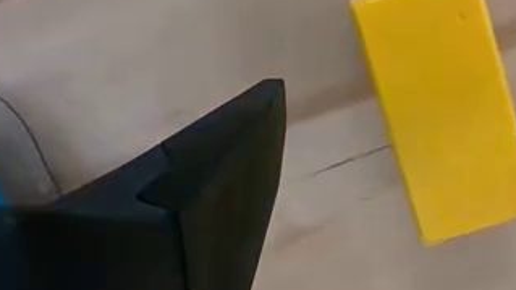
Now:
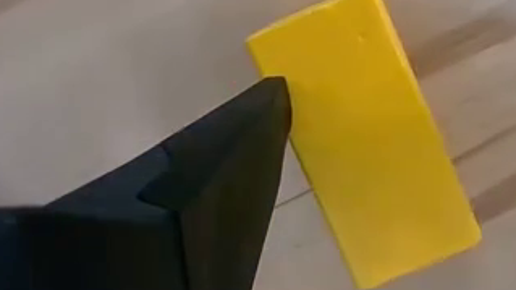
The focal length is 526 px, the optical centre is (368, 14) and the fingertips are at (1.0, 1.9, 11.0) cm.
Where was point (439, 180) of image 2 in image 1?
[505, 152]
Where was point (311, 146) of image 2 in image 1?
[395, 108]
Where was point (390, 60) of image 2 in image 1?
[483, 42]
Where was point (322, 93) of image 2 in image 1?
[415, 63]
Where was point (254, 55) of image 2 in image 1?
[357, 20]
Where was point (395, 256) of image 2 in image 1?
[459, 216]
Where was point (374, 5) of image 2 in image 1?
out of view
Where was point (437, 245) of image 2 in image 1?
[497, 210]
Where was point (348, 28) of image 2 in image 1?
[449, 8]
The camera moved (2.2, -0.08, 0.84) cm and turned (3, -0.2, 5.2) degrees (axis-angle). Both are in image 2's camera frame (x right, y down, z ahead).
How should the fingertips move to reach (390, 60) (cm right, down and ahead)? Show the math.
Same point in image 1: (483, 42)
Lens distortion: small
Without the rotation = (483, 42) rotated by (-3, 0.2, -5.2) degrees = (489, 59)
Parallax in x = 489 − 390 = 99 px
Pixels from centre = 489 − 368 = 121 px
Depth = (focal length × move right − pixels from centre × move ahead) / parallax = (526 × 2.2 − 121 × 0.84) / 99 = (1157.2 − 101.64) / 99 = 1055.56 / 99 = 10.7 cm
Right of the camera = (x − centre x) × depth / focal length = (390 − 368) × 10.7 / 526 = 0.4 cm
Down from the camera = (y − centre y) × depth / focal length = (60 − 14) × 10.7 / 526 = 0.9 cm
Offset = (right, down, depth) − fingertips = (0.4, 0.9, 10.7) − (1.0, 1.9, 11.0) = (-0.6, -1.0, -0.3) cm
Would the fingertips close on that exact spot? yes
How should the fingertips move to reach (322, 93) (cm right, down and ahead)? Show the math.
Same point in image 1: (415, 63)
Lens distortion: small
Without the rotation = (415, 63) rotated by (-3, 0.2, -5.2) degrees = (423, 86)
Parallax in x = 423 − 322 = 101 px
Pixels from centre = 423 − 368 = 55 px
Depth = (focal length × move right − pixels from centre × move ahead) / parallax = (526 × 2.2 − 55 × 0.84) / 101 = (1157.2 − 46.2) / 101 = 1111 / 101 = 11.0 cm
Right of the camera = (x − centre x) × depth / focal length = (322 − 368) × 11.0 / 526 = -1.0 cm
Down from the camera = (y − centre y) × depth / focal length = (93 − 14) × 11.0 / 526 = 1.7 cm
Offset = (right, down, depth) − fingertips = (-1.0, 1.7, 11.0) − (1.0, 1.9, 11.0) = (-2.0, -0.2, 0.0) cm
Would the fingertips close on that exact spot? yes
